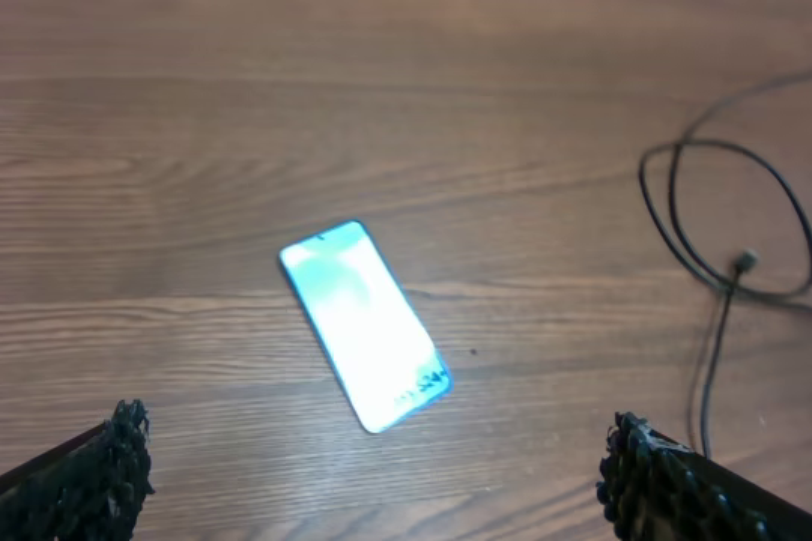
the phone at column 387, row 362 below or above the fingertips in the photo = Above.
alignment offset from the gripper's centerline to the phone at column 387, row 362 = Right 0.3 cm, then down 15.1 cm.
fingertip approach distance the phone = 22.8 cm.
